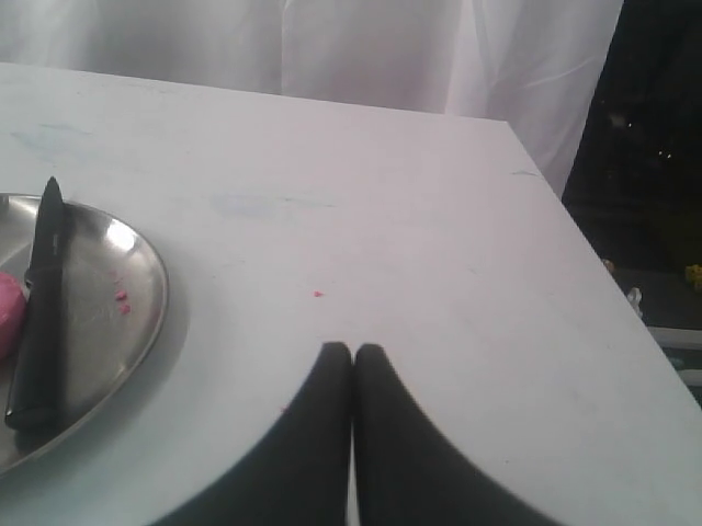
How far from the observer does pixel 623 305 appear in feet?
1.362

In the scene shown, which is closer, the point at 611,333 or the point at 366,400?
the point at 366,400

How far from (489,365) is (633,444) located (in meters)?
0.088

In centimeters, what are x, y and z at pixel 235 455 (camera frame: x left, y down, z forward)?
(5.9, 11.1, 27.9)

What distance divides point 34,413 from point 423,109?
0.608 m

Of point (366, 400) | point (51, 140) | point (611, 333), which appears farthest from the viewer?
point (51, 140)

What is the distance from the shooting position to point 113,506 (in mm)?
252

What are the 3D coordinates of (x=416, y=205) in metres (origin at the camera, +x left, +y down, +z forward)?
(-0.063, -0.031, 0.506)

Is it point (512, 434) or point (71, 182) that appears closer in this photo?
point (512, 434)

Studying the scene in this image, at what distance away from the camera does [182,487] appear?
26.3 centimetres

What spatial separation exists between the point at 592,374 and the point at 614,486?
7.9 cm

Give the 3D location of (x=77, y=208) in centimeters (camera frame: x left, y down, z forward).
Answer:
(20.3, -2.3, 40.8)

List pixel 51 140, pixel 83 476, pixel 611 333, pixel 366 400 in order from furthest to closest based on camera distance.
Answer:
1. pixel 51 140
2. pixel 611 333
3. pixel 83 476
4. pixel 366 400

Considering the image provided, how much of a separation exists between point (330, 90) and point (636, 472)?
579 millimetres

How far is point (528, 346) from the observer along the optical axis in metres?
0.366

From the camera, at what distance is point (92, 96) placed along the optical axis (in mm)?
633

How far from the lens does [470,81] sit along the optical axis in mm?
724

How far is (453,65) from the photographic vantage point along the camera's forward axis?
28.21 inches

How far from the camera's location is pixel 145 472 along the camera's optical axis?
0.875 feet

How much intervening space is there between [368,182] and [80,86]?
383mm

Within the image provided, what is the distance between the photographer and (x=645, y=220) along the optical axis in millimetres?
1747

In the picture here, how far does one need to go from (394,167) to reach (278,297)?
0.241 meters

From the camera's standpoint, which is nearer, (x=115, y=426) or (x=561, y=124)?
(x=115, y=426)
